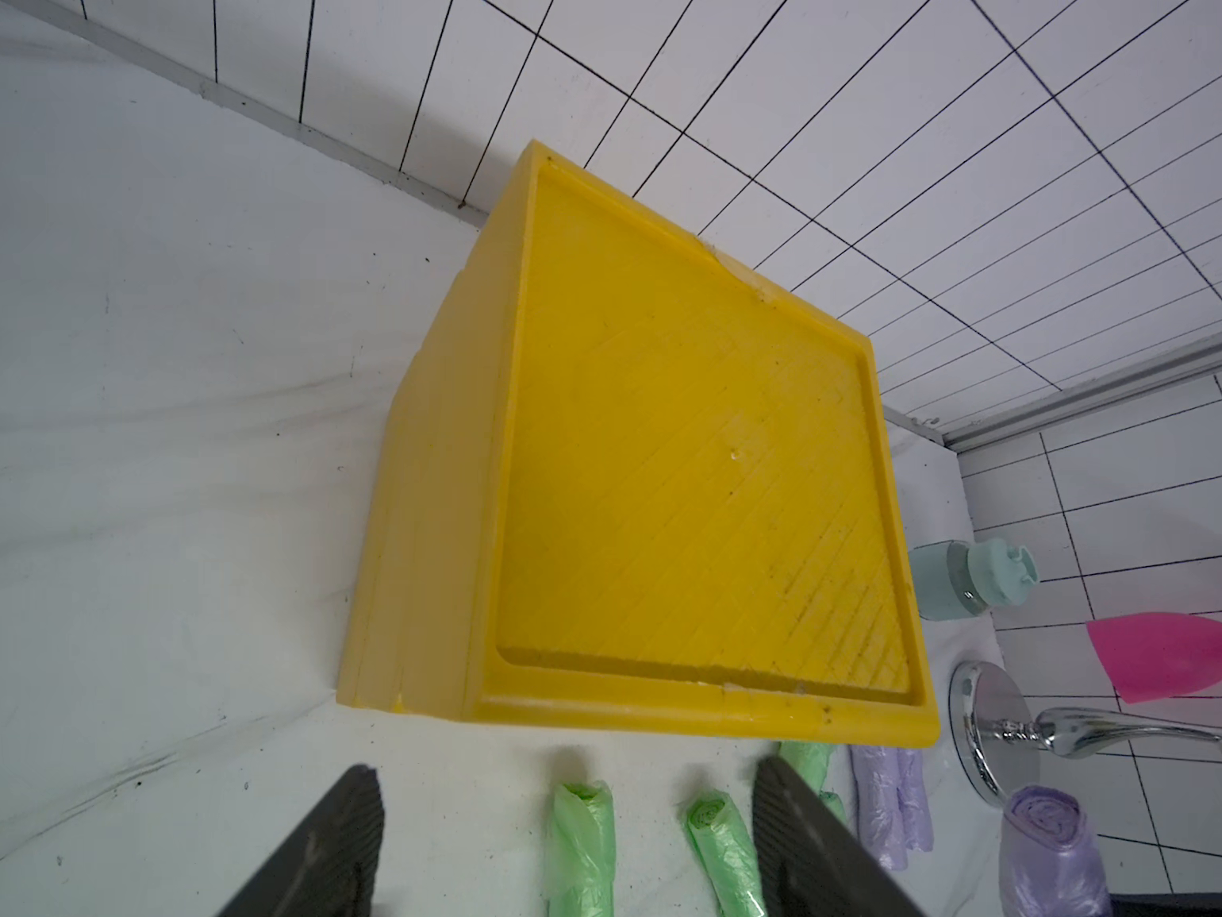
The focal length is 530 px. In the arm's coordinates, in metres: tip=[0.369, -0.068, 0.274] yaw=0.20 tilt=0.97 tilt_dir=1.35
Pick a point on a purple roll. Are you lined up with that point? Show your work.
Purple roll: at (1049, 851)
Going straight down, the gripper lands at: (317, 731)
Offset right in the image ≈ 0.288 m
Offset up in the image ≈ -0.048 m
Image right, in the arm's axes = (cos(yaw), sin(yaw)) = (cos(0.20), sin(0.20)) = (0.980, 0.199)
Image up, in the arm's axes = (-sin(yaw), cos(yaw)) = (-0.199, 0.980)
Move = offset right × image right + offset up × image up = 0.288 × (0.980, 0.199) + (-0.048) × (-0.199, 0.980) = (0.292, 0.010) m
New position = tip + move = (0.369, -0.068) + (0.292, 0.010) = (0.661, -0.058) m
Distance to move = √(0.292² + 0.010²) = 0.292 m
Lined up (within 0.02 m)? 0.292 ≥ 0.02, so no
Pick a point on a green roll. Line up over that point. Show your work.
Green roll: at (578, 871)
Going straight down, the gripper lands at: (317, 731)
Offset right in the image ≈ 0.150 m
Offset up in the image ≈ -0.073 m
Image right, in the arm's axes = (cos(yaw), sin(yaw)) = (cos(0.20), sin(0.20)) = (0.980, 0.199)
Image up, in the arm's axes = (-sin(yaw), cos(yaw)) = (-0.199, 0.980)
Move = offset right × image right + offset up × image up = 0.150 × (0.980, 0.199) + (-0.073) × (-0.199, 0.980) = (0.162, -0.042) m
New position = tip + move = (0.369, -0.068) + (0.162, -0.042) = (0.531, -0.110) m
Distance to move = √(0.162² + (-0.042)²) = 0.167 m
Lined up already (within 0.02 m)? 0.167 ≥ 0.02, so no
